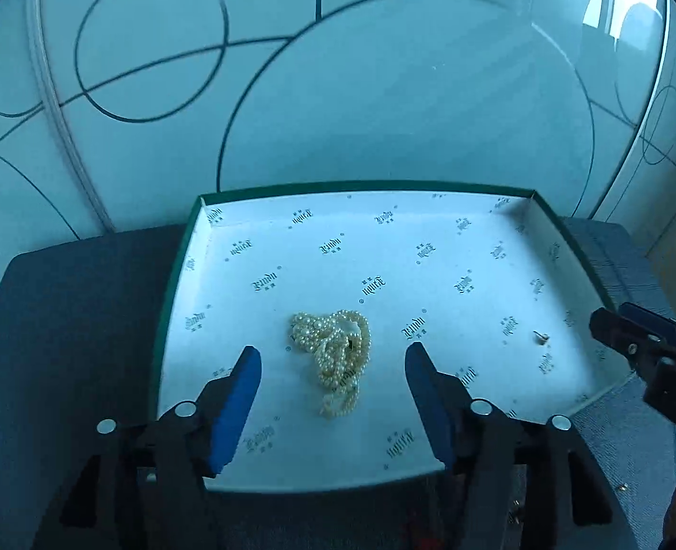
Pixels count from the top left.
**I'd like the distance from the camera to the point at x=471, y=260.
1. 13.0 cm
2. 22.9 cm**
2

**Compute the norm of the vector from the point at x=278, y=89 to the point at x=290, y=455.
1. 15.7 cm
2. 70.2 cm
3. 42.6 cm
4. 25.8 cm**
4

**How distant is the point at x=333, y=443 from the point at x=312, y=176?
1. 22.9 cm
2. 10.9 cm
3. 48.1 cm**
1

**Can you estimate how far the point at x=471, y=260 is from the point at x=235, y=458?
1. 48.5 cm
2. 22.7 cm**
2

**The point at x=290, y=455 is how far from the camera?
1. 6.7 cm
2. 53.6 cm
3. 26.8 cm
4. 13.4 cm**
4

